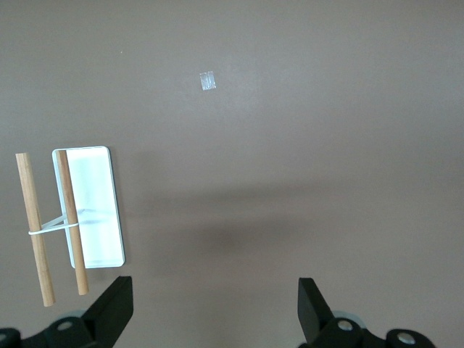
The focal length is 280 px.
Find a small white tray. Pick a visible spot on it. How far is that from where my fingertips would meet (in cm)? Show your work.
Where the fingertips would meet: at (216, 283), depth ≈ 16.4 cm
Small white tray: at (90, 170), depth ≈ 54.0 cm
Forward = object depth - fingertip depth = 54.0 - 16.4 = 37.6 cm
Right of the fingertips ≈ -26.7 cm
Down from the fingertips ≈ -7.4 cm
Total distance = √(forward² + right² + down²) = √(37.6² + (-26.7)² + (-7.4)²) = 46.7 cm
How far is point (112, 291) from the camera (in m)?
0.131
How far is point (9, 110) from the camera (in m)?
0.527
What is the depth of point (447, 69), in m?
0.502
